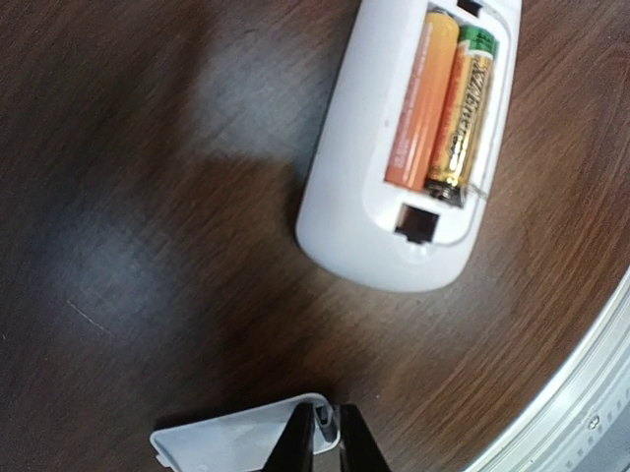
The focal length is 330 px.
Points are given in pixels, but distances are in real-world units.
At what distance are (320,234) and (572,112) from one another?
0.364 feet

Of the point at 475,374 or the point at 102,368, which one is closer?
the point at 102,368

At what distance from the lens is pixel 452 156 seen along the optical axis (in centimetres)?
6.9

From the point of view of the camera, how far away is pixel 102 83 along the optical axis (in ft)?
0.214

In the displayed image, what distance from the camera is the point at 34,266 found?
0.070 m

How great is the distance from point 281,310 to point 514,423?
12.9 centimetres

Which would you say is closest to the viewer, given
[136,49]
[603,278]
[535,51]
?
[136,49]

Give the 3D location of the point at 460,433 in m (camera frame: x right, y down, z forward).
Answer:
(0.058, 0.080, 0.117)

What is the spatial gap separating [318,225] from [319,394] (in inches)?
2.21

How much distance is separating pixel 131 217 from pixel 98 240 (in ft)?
0.039

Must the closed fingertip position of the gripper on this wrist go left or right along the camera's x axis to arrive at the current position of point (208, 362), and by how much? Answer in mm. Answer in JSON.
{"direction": "left", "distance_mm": 34}

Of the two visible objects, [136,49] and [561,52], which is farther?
[561,52]

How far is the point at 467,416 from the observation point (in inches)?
4.55

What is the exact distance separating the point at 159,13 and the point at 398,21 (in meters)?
0.060

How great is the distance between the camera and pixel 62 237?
0.233 feet

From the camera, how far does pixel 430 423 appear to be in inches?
4.38

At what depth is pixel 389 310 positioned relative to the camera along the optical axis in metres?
0.095

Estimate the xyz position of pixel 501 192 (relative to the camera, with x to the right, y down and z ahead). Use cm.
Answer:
(5.7, -1.7, 9.5)

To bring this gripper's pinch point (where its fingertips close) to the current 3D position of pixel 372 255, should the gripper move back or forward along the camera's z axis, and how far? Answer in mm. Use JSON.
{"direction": "back", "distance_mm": 23}

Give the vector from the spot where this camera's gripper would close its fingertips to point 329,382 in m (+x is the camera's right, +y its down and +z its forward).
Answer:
(0.001, -0.011, 0.004)

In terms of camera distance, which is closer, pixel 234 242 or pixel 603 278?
pixel 234 242

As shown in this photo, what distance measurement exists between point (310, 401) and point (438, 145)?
8.1 cm

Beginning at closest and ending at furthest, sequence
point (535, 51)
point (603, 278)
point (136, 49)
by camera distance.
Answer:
point (136, 49) → point (535, 51) → point (603, 278)

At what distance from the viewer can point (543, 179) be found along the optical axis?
0.323ft

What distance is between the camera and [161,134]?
7.2 cm

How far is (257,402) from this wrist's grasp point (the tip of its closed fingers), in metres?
0.022

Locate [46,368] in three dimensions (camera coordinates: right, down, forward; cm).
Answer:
(-9.0, 4.0, 7.6)
